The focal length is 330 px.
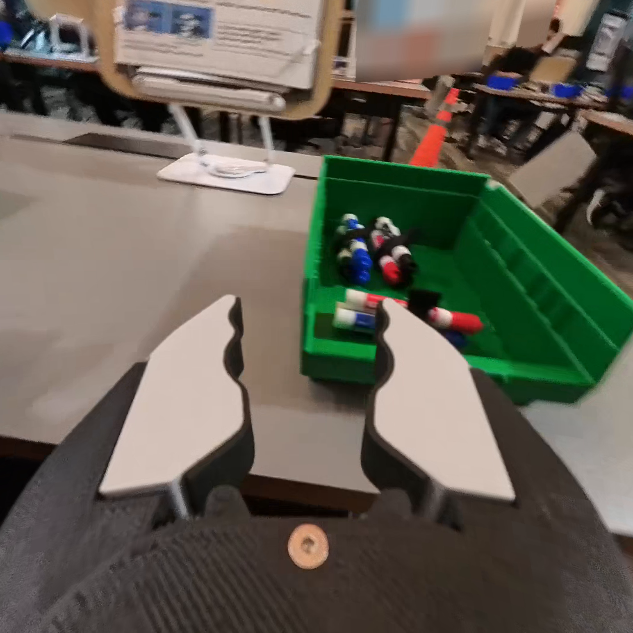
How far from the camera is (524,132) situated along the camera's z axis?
4074 mm

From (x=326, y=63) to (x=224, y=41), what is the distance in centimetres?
14.3

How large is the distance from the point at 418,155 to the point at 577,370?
10.298ft

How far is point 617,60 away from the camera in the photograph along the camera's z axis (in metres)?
2.43

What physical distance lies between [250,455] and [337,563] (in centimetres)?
3.5

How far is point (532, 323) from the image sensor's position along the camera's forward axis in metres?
0.29

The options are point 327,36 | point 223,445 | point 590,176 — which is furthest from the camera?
point 590,176

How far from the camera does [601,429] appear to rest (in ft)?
0.86

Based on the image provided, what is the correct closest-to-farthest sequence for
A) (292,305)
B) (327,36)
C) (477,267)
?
(292,305) < (477,267) < (327,36)

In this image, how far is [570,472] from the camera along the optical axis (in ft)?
0.22

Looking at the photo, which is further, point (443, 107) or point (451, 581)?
point (443, 107)

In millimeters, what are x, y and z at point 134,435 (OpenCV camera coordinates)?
(-39, 26, 70)

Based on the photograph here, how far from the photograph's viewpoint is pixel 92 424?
72 millimetres

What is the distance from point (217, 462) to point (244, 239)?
401 mm

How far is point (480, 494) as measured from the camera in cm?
6.3

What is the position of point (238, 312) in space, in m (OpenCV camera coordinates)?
(-0.029, -0.002, 0.123)

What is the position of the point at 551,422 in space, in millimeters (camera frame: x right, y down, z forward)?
(184, 83, 263)

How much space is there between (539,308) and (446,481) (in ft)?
0.93

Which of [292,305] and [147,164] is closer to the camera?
[292,305]

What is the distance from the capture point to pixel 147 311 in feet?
1.02

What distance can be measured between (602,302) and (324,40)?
0.47 metres

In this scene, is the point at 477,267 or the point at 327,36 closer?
the point at 477,267

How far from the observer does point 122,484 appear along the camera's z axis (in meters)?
0.06
